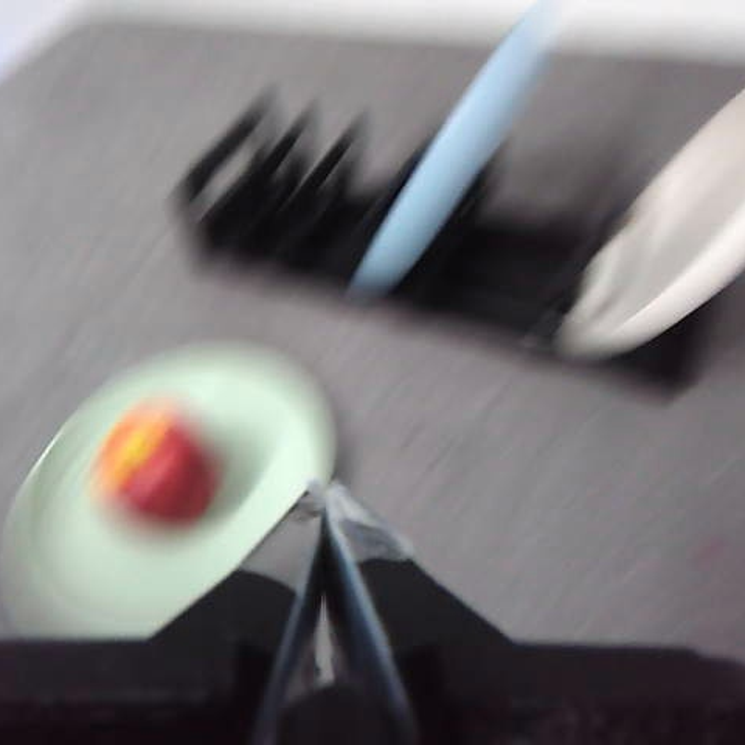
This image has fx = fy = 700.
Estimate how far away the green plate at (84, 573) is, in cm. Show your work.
Physical size ≈ 24.9 cm
Opposite edges: (14, 624), (289, 362)
Size in pixels = √((289 − 14)² + (624 − 362)²) = 380 px
Distance from the camera = focal length × physical size / size in pixels = 700 × 24.9 / 380 = 45.9 cm
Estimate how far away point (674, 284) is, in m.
0.367
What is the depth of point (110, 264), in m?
0.648
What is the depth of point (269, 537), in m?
0.108
